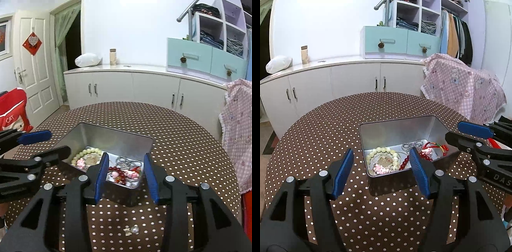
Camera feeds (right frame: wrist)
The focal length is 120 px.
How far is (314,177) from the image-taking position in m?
0.064

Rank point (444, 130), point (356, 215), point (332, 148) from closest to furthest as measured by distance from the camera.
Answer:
1. point (356, 215)
2. point (444, 130)
3. point (332, 148)

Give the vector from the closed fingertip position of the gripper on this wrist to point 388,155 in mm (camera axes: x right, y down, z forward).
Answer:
(10, 25, 76)

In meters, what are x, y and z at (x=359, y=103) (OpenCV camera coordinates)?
(-0.084, -0.072, 0.368)

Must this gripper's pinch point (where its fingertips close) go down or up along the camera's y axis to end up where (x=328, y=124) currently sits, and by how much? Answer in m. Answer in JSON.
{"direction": "up", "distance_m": 0.030}

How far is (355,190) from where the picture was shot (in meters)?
0.158

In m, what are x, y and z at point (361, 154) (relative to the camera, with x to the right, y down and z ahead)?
(-0.045, 0.052, 0.215)

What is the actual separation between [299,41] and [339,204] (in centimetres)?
146.7

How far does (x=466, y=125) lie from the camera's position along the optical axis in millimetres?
147

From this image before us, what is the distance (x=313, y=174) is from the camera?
16.6cm

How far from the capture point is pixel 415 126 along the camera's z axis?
216mm

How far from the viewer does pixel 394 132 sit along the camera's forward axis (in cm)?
21.0

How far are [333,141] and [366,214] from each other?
0.160m

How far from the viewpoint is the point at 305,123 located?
0.878 ft

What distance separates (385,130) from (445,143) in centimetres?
10.8

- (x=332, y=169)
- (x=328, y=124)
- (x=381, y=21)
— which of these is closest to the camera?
(x=332, y=169)

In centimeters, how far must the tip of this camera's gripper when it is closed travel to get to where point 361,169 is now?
8.1

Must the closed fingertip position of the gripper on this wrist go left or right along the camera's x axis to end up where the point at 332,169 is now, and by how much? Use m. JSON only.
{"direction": "left", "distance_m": 0.033}

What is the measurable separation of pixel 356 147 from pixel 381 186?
0.369 feet

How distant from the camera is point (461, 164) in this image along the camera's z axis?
199 mm

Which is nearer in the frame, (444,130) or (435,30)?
(444,130)

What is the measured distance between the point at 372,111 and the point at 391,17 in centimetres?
94.3

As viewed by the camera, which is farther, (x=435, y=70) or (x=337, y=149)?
(x=435, y=70)

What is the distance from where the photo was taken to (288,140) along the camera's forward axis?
0.701ft

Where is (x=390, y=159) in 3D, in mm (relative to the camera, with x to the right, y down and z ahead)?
(7, 58, 204)

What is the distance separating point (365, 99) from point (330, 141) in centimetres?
20.9
